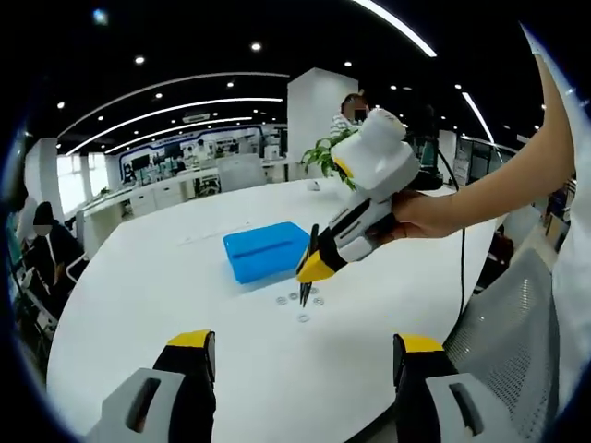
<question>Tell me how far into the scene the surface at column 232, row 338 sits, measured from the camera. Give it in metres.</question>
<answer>0.235 m</answer>
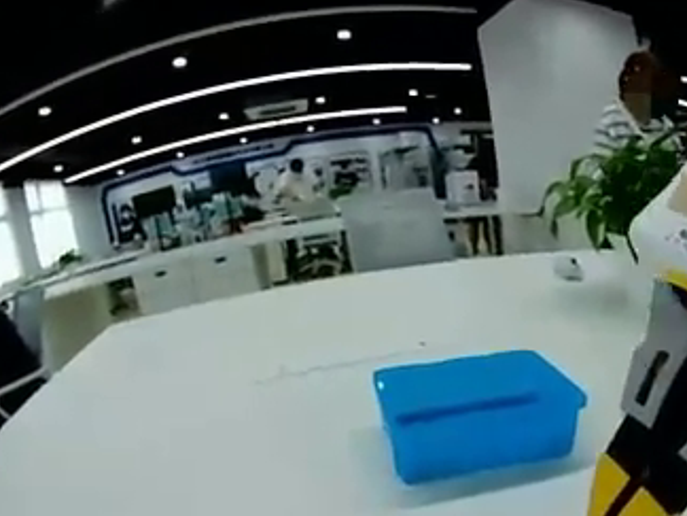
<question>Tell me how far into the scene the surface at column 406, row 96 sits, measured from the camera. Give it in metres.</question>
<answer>5.169 m</answer>
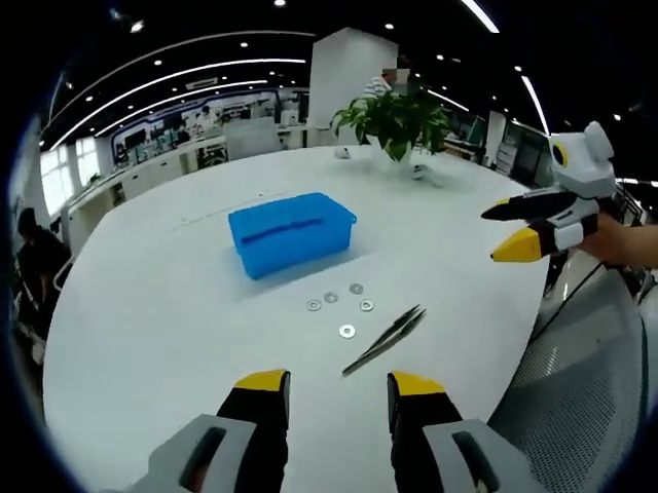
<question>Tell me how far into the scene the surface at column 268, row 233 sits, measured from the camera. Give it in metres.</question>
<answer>0.348 m</answer>
